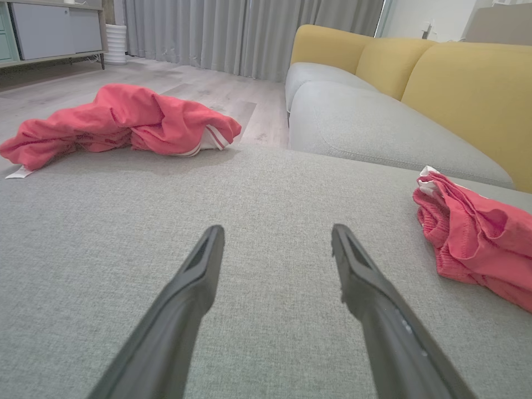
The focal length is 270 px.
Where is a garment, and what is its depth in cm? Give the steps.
Position in the image: (167, 125)
Edges: (115, 84), (120, 146)
Size in the image = √((120 − 115)² + (146 − 84)²) = 62 px
Physical size ≈ 7.8 cm
Depth = focal length × physical size ÷ size in the image = 270 × 7.8 ÷ 62 = 34.0 cm
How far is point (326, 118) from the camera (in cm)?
83.0
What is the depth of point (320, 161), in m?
0.435
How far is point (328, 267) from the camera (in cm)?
23.3
